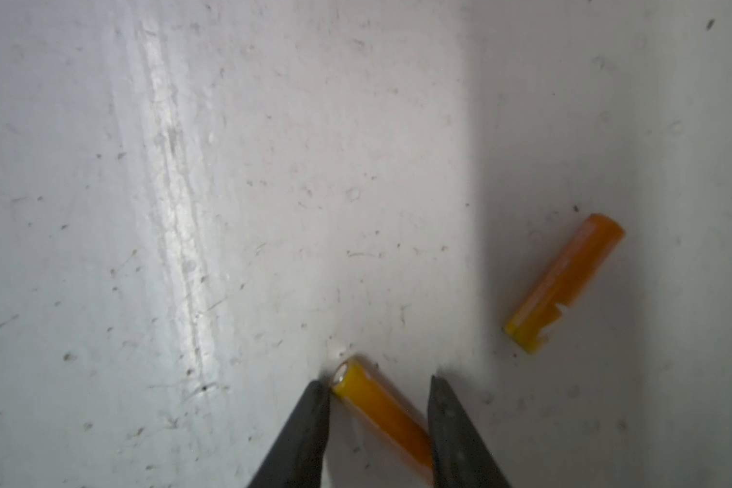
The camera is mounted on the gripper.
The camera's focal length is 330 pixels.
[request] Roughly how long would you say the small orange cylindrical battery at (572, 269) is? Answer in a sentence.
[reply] The object referred to as the small orange cylindrical battery at (572, 269) is roughly 4.2 centimeters long.
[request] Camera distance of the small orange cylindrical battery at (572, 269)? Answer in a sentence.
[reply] The depth of the small orange cylindrical battery at (572, 269) is 9.3 centimeters.
